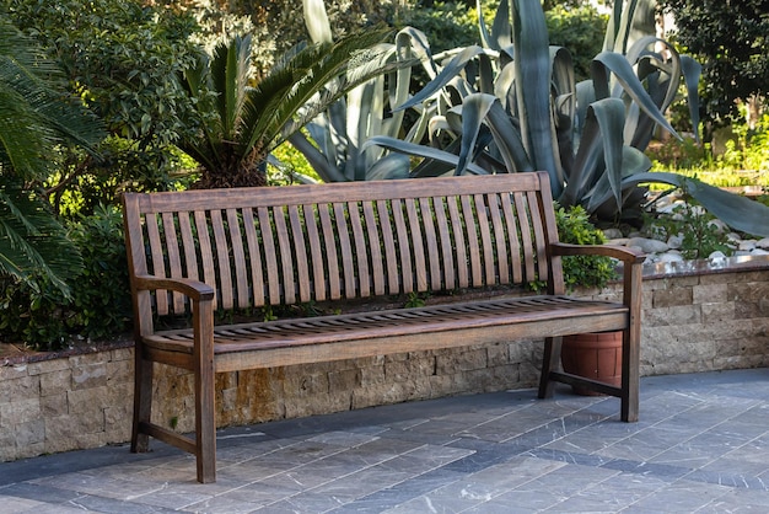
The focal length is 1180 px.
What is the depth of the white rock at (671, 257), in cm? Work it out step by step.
Endpoints: (658, 257), (682, 256)
True span ≈ 14.2 cm
Span in pixels = √((682 - 658)² + (257 - 256)²) = 24 px
Depth = focal length × true span / span in pixels = 1180 × 14.2 / 24 = 698.2 cm
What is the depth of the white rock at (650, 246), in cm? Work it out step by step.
Endpoints: (627, 242), (668, 249)
True span ≈ 25.6 cm
Span in pixels = √((668 - 627)² + (249 - 242)²) = 42 px
Depth = focal length × true span / span in pixels = 1180 × 25.6 / 42 = 719.2 cm
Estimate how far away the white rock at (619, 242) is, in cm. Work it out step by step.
Endpoints: (605, 242), (628, 242)
True span ≈ 14.6 cm
Span in pixels = 628 - 605 = 23 px
Depth = focal length × true span / span in pixels = 1180 × 14.6 / 23 = 749.0 cm
